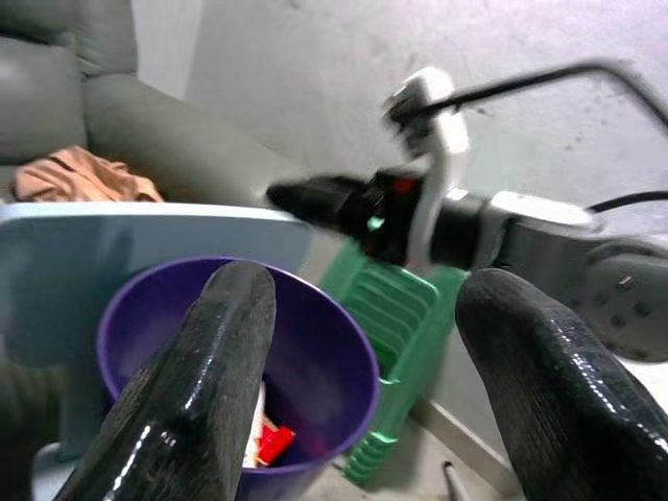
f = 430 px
[INFO] the spot at 390,67 distance from viewpoint: 106.1 centimetres
[INFO] which farther the spot at 29,414 vs the spot at 450,466: the spot at 450,466
[INFO] measured depth of the spot at 94,80: 92.9 centimetres
[INFO] range to the spot at 127,251: 44.9 centimetres
[INFO] the spot at 318,463 observed depth: 36.6 centimetres
[INFO] the spot at 27,170 observed depth: 75.6 centimetres
[INFO] distance the spot at 29,414 to the spot at 94,80: 73.2 centimetres
